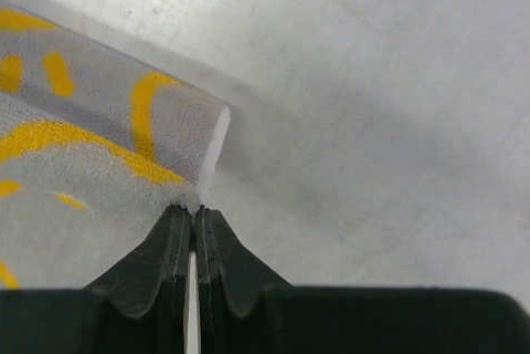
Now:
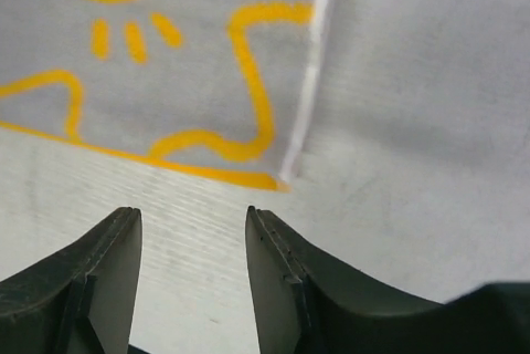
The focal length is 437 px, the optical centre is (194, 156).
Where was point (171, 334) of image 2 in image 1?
out of view
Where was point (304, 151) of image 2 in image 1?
hidden
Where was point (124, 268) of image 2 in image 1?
on the gripper
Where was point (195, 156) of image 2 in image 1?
hidden
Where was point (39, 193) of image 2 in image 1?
out of view
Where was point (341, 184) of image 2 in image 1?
hidden
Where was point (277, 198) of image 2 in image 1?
out of view
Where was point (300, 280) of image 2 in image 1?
on the gripper
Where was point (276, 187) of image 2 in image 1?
hidden
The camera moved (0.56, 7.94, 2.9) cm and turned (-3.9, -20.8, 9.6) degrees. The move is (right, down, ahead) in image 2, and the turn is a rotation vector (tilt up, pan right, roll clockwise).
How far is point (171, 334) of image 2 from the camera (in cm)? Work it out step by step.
Match in image 1: out of view, so can't triangulate
Depth ≈ 30.4 cm
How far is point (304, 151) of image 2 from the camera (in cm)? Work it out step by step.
Match in image 1: hidden, so can't triangulate
Depth ≈ 22.2 cm
